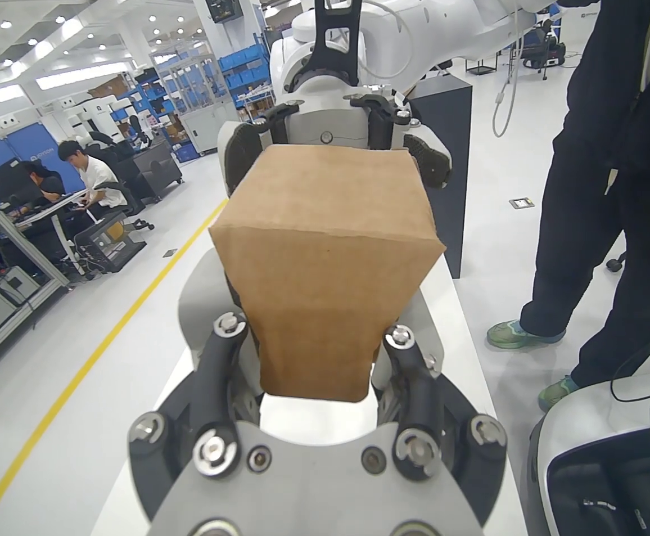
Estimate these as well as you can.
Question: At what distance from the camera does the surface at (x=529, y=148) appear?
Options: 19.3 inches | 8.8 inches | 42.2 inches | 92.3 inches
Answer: 92.3 inches

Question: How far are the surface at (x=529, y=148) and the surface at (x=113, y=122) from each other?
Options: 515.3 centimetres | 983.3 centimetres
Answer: 515.3 centimetres

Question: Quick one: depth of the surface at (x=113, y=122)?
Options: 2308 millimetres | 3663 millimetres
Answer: 3663 millimetres

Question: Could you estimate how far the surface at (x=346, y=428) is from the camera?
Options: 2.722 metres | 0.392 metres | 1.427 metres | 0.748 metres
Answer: 0.392 metres

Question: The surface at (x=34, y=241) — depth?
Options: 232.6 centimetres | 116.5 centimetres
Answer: 232.6 centimetres

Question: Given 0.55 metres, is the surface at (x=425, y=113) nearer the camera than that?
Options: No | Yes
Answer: No

